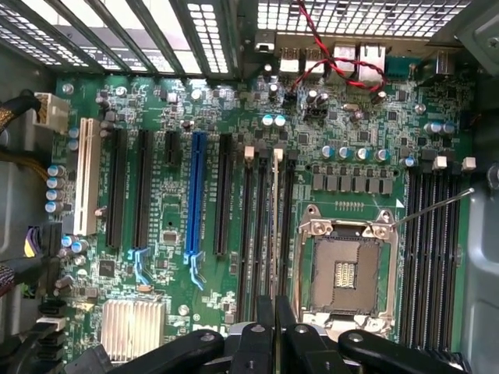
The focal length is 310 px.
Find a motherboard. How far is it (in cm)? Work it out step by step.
Position in the image: (201, 196)
Edges: (52, 218), (467, 202)
Size in the image = sqrt((467 - 52)**2 + (218 - 202)**2) = 415 px
Actual size ~ 31.9 cm
Distance = focal length * actual size / size in the image = 310 * 31.9 / 415 = 23.8 cm
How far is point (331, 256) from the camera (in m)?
0.231
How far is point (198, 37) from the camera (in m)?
0.171
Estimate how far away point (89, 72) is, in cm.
23.4
